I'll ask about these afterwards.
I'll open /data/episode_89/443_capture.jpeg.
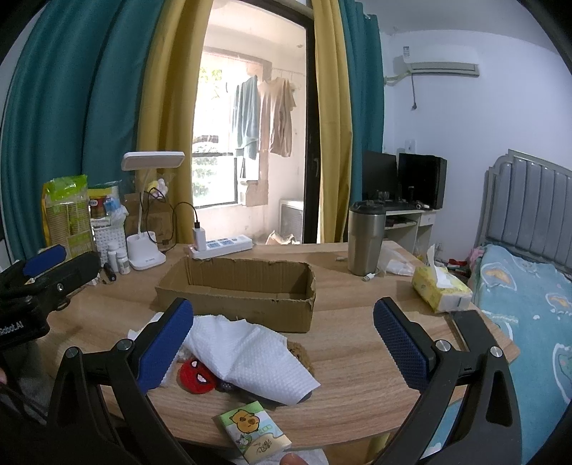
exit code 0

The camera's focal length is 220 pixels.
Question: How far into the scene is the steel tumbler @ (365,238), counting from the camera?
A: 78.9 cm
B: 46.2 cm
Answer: B: 46.2 cm

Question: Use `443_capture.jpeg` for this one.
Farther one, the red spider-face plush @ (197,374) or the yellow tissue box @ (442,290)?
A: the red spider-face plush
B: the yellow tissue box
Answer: B: the yellow tissue box

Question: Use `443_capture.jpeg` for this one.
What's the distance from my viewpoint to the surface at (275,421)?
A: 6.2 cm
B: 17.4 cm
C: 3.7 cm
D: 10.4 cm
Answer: B: 17.4 cm

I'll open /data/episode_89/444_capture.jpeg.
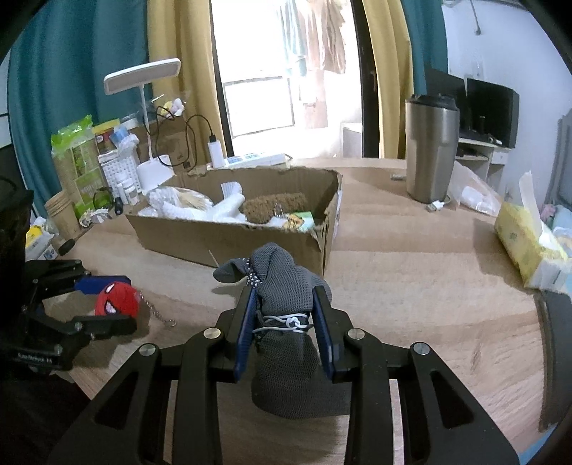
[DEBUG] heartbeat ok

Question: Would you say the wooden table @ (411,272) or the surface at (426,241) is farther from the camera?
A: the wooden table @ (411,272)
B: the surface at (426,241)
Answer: B: the surface at (426,241)

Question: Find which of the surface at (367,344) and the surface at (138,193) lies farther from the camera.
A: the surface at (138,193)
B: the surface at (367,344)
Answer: A: the surface at (138,193)

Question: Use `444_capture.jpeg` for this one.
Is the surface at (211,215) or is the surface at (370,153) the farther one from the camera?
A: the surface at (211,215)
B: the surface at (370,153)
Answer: B: the surface at (370,153)

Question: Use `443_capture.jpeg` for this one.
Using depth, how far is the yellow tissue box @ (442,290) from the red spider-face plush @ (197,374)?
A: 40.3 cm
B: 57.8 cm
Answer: A: 40.3 cm

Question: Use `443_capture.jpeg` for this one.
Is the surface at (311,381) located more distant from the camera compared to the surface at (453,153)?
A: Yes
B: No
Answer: B: No

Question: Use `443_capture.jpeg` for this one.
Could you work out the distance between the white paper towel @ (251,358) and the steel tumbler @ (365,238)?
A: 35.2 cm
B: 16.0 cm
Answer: A: 35.2 cm

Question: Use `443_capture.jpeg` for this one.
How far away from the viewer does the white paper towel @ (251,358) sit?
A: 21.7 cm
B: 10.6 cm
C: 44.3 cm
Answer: A: 21.7 cm

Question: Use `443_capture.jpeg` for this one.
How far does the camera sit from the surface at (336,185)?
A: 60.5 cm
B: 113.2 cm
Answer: B: 113.2 cm

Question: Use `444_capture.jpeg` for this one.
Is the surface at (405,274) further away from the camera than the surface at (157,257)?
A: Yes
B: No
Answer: B: No

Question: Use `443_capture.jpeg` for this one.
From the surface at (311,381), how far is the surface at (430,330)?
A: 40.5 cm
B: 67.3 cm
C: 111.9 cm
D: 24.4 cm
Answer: D: 24.4 cm

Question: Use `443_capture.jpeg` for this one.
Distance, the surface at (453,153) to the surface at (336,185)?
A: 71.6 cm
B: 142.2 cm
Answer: B: 142.2 cm

